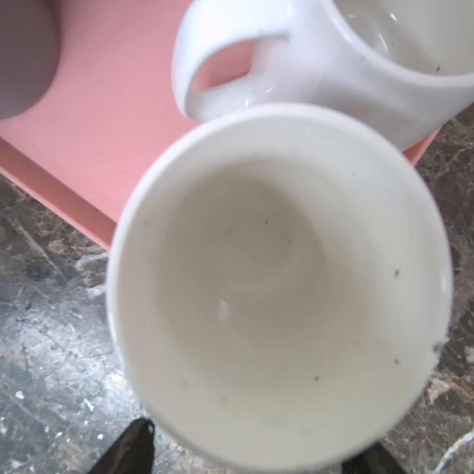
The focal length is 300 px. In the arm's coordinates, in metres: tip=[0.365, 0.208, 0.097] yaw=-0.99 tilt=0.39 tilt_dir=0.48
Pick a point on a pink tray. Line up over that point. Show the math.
Pink tray: pixel (75, 150)
Going straight down, the gripper lands at: (237, 342)
Gap right in the picture ≈ -0.086 m
Gap up in the picture ≈ 0.102 m
Picture right, in the arm's axes = (cos(yaw), sin(yaw)) = (cos(-0.99), sin(-0.99)) = (0.549, -0.836)
Picture up, in the arm's axes = (-sin(yaw), cos(yaw)) = (0.836, 0.549)
Move = gap right × picture right + gap up × picture up = -0.086 × (0.549, -0.836) + 0.102 × (0.836, 0.549) = (0.038, 0.128) m
Target = tip + move = (0.365, 0.208) + (0.038, 0.128) = (0.403, 0.336) m
Length of the move = √(0.038² + 0.128²) = 0.134 m
Lined up to begin with (within 0.02 m)? 0.134 ≥ 0.02, so no
